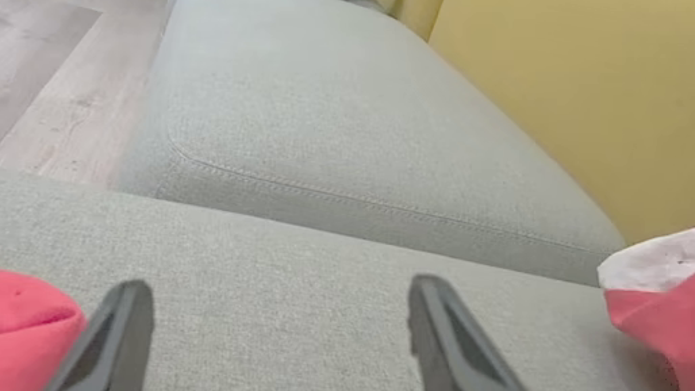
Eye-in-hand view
The distance from the camera to the spot at (388, 10) minus the distance to the spot at (353, 307) comes out to 62 in.
Between the spot at (230, 279) and the spot at (231, 87), the object deeper in the scene is the spot at (231, 87).
The depth offset of the spot at (633, 83) relative to the spot at (592, 219) is 5 in.
Measured in 3D, the distance from the spot at (388, 10) to the spot at (633, 83) is 45 in.
The spot at (73, 192) appears at a camera distance of 17 in.
distance from the spot at (231, 87) to the spot at (592, 219) is roughly 17 in
